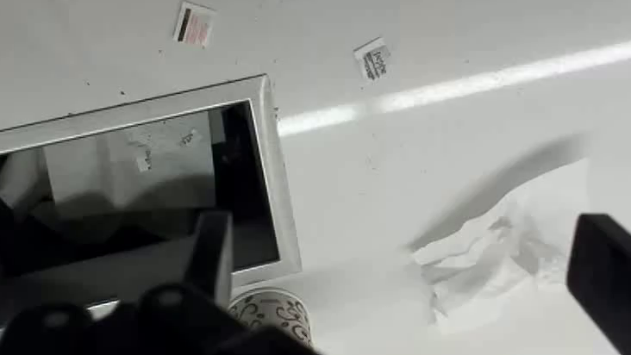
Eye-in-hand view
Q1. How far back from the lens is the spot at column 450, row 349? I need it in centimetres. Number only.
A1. 65.5

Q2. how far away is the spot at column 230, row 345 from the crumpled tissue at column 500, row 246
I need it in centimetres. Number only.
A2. 51.2

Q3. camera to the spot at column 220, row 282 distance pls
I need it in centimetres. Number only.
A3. 13.1

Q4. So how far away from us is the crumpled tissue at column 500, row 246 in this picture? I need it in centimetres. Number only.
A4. 57.3

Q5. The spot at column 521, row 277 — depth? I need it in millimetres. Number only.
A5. 601

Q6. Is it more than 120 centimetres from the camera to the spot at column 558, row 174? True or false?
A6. false

